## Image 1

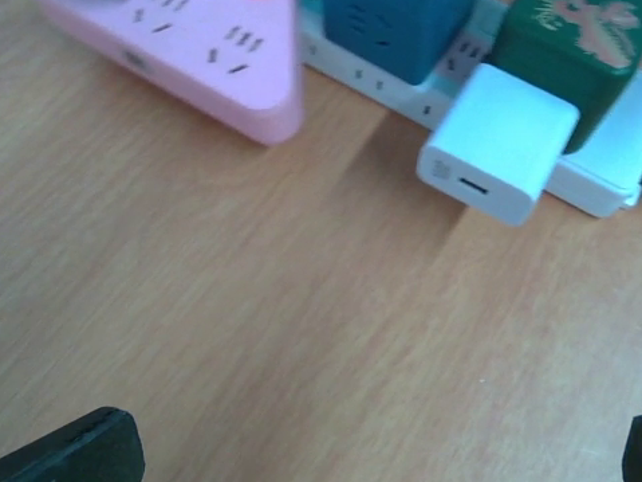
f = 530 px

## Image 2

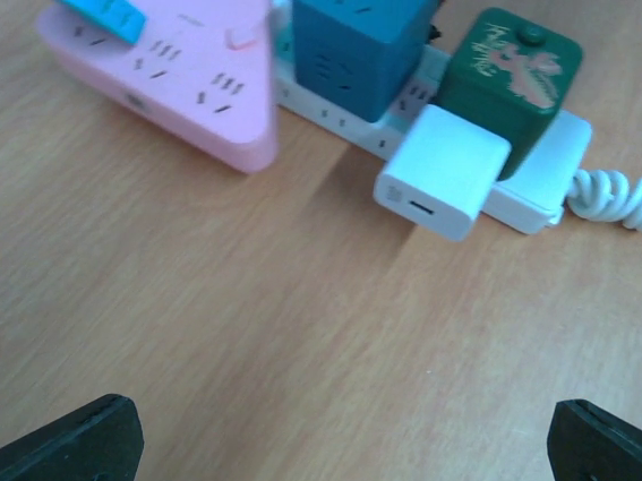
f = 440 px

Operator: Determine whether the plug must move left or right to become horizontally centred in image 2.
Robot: left
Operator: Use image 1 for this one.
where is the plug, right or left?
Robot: right
